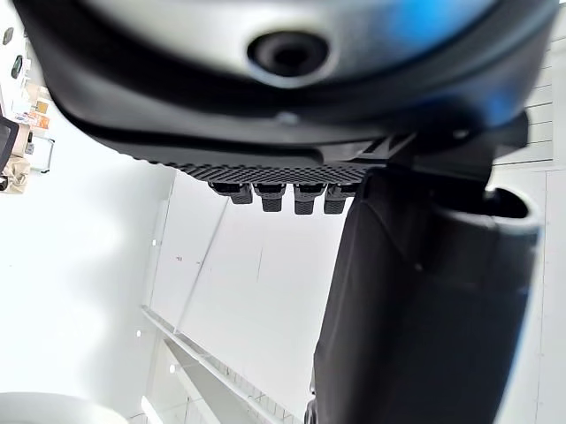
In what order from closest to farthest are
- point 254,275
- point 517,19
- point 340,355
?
point 517,19, point 340,355, point 254,275

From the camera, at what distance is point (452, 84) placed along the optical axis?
47 mm

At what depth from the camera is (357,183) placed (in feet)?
0.322

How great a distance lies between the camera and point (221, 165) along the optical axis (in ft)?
0.251

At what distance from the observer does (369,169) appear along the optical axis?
6.9 centimetres

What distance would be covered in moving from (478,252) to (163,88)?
0.221 feet

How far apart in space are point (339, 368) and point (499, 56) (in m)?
0.068

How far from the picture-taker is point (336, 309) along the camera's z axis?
6.5 cm

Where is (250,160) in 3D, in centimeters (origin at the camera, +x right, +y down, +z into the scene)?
(-1.2, -1.8, 7.1)

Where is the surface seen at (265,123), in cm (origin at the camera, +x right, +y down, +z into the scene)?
(-0.6, -2.3, 5.7)

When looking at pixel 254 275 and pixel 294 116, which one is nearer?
pixel 294 116

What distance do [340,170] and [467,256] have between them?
0.041 meters

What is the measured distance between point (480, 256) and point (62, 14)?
8.5 centimetres

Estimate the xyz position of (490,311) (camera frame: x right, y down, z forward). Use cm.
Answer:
(3.5, 1.5, 4.8)

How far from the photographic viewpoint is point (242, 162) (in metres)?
0.073

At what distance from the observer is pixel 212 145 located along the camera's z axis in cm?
6.4

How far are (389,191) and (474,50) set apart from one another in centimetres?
2.7

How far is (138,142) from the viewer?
63 millimetres

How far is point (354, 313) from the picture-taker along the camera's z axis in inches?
2.34

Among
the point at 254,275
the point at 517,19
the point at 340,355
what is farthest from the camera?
the point at 254,275

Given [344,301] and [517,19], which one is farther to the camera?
[344,301]
